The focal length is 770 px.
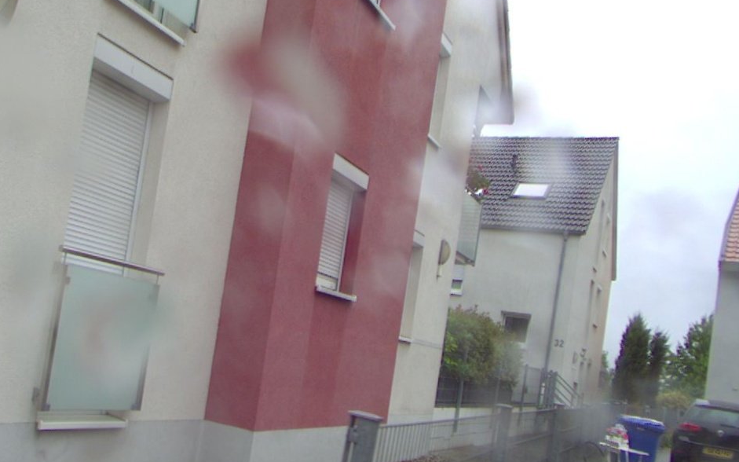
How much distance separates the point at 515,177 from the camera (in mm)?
29008

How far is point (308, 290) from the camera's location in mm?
7138

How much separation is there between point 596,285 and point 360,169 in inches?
914

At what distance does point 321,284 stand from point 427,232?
4177 mm

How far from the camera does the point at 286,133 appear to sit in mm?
6825

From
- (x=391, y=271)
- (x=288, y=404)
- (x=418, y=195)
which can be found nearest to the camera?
(x=288, y=404)

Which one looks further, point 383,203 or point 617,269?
point 617,269

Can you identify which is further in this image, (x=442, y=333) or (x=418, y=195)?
(x=442, y=333)

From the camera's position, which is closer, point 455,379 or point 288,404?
point 288,404

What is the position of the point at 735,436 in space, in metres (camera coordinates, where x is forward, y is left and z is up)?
(16.91, -7.32, -4.07)

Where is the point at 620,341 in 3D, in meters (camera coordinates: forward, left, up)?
(36.25, -10.86, -4.80)

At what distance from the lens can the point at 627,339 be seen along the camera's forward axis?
35.8 m

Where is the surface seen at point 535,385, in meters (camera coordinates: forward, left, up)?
(21.72, -4.40, -4.05)

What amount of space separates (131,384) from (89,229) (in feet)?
3.92

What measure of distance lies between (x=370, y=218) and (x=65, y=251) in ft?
13.6

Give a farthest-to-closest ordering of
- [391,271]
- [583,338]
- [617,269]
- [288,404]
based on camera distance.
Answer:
[617,269] > [583,338] > [391,271] > [288,404]

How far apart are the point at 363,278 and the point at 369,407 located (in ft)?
5.01

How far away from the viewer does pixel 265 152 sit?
22.5 feet

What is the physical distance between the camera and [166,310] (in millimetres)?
5977

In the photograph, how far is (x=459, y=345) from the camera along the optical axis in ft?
47.8

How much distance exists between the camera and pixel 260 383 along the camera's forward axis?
21.2ft

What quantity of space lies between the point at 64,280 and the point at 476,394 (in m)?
12.3

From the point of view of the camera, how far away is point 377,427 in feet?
29.6
